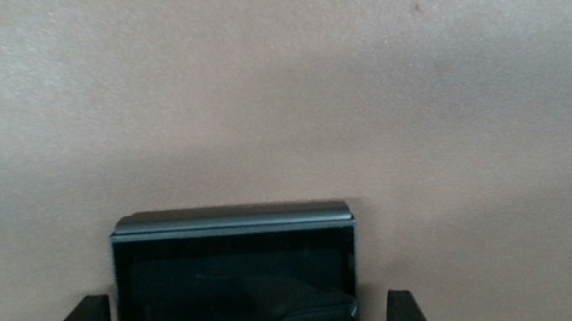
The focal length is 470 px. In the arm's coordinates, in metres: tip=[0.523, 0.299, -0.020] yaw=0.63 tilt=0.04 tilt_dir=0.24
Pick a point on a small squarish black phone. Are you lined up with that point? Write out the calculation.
Small squarish black phone: pixel (236, 287)
Where the gripper would land: (251, 301)
Offset right in the picture: about -0.003 m
Offset up in the picture: about 0.017 m
Picture right, in the arm's axes = (cos(yaw), sin(yaw)) = (cos(0.63), sin(0.63)) = (0.808, 0.589)
Picture up, in the arm's axes = (-sin(yaw), cos(yaw)) = (-0.589, 0.808)
Move = offset right * picture right + offset up * picture up = -0.003 * (0.808, 0.589) + 0.017 * (-0.589, 0.808) = (-0.012, 0.012) m
Goal = tip + move = (0.523, 0.299) + (-0.012, 0.012) = (0.511, 0.311) m
Distance to move = sqrt((-0.012)^2 + 0.012^2) = 0.017 m
Lined up (within 0.02 m)? 0.017 < 0.02, so yes
